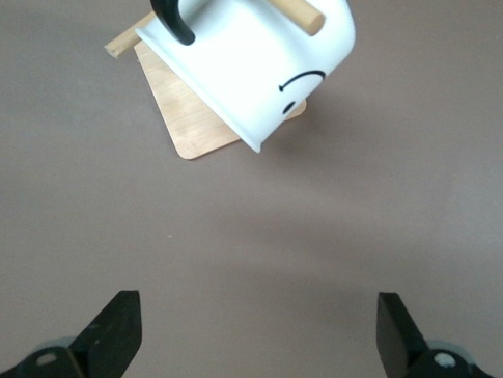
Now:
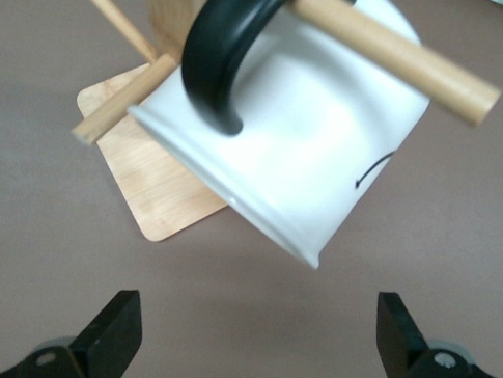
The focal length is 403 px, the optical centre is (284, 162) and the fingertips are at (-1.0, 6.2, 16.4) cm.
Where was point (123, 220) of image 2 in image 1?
[163, 140]
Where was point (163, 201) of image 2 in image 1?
[195, 127]
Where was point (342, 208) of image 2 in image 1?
[272, 106]
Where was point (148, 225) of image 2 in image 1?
[182, 146]
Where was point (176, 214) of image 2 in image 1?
[205, 138]
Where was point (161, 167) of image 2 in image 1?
[194, 99]
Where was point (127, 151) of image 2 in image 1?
[168, 83]
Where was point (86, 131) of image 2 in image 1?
[114, 47]
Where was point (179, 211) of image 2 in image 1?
[207, 136]
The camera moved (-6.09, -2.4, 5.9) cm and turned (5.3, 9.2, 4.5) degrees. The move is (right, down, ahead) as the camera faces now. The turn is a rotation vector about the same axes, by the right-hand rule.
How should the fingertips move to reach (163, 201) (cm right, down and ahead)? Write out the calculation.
In image 1: (195, 127)
Lens distortion: small
With the camera's turn undone = (195, 127) rotated by (-5.3, -9.2, -4.5) degrees = (123, 174)
Disparity in x = 123 − 163 = -40 px
Pixels from centre = 123 − 284 = -161 px
Depth = (focal length × move right − pixels from centre × move ahead) / disparity = (403 × (-6.09) − (-161) × 5.9) / (-40) = (-2454.27 − (-949.9)) / (-40) = -1504.37 / (-40) = 37.6 cm
Right of the camera = (x − centre x) × depth / focal length = (163 − 284) × 37.6 / 403 = -11.3 cm
Down from the camera = (y − centre y) × depth / focal length = (201 − 162) × 37.6 / 403 = 3.6 cm
Offset = (right, down, depth) − fingertips = (-11.3, 3.6, 37.6) − (-1.0, 6.2, 16.4) = (-10.3, -2.6, 21.2) cm
Is that point where the fingertips would close? no
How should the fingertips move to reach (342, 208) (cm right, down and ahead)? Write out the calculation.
In image 1: (272, 106)
Lens distortion: small
With the camera's turn undone = (272, 106) rotated by (-5.3, -9.2, -4.5) degrees = (204, 147)
Disparity in x = 204 − 342 = -138 px
Pixels from centre = 204 − 284 = -80 px
Depth = (focal length × move right − pixels from centre × move ahead) / disparity = (403 × (-6.09) − (-80) × 5.9) / (-138) = (-2454.27 − (-472)) / (-138) = -1982.27 / (-138) = 14.4 cm
Right of the camera = (x − centre x) × depth / focal length = (342 − 284) × 14.4 / 403 = 2.1 cm
Down from the camera = (y − centre y) × depth / focal length = (208 − 162) × 14.4 / 403 = 1.6 cm
Offset = (right, down, depth) − fingertips = (2.1, 1.6, 14.4) − (-1.0, 6.2, 16.4) = (3.1, -4.6, -2.0) cm
Is that point where the fingertips would close? no
